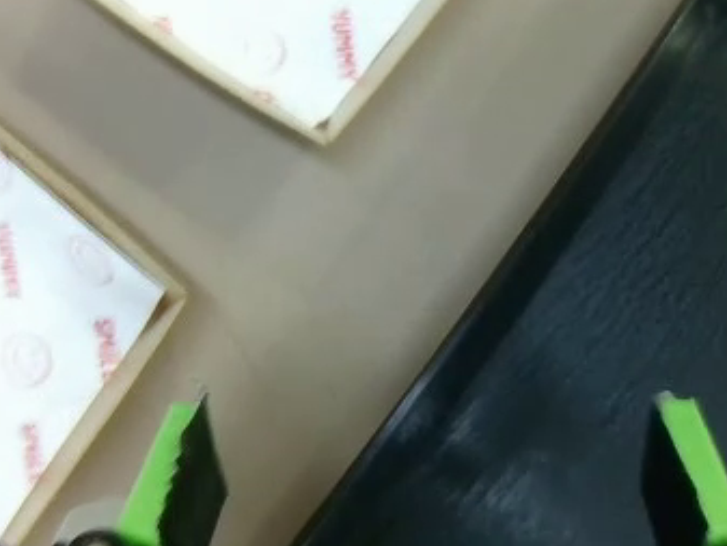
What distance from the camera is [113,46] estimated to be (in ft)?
0.824

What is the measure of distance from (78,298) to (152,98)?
0.231 ft

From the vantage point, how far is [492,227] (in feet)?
0.837

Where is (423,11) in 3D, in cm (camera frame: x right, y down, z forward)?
(1.9, -8.6, 24.8)

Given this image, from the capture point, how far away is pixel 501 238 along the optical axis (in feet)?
0.836

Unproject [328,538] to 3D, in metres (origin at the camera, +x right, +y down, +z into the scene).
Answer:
(-0.011, 0.083, 0.236)

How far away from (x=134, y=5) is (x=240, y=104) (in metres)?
0.051

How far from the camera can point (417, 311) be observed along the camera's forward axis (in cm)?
25.2

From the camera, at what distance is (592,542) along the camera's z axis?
0.243 metres

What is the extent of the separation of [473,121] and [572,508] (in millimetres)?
133

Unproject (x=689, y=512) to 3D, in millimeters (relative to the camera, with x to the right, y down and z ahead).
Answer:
(48, 36, 106)

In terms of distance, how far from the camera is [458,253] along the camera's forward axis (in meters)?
0.254

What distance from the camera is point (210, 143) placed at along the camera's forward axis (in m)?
0.251

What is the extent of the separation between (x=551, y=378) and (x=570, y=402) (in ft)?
0.034

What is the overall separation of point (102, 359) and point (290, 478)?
7.1cm

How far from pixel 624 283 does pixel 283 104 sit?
12.7 centimetres

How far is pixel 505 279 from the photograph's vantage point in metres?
0.223

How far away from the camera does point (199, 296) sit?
248 mm
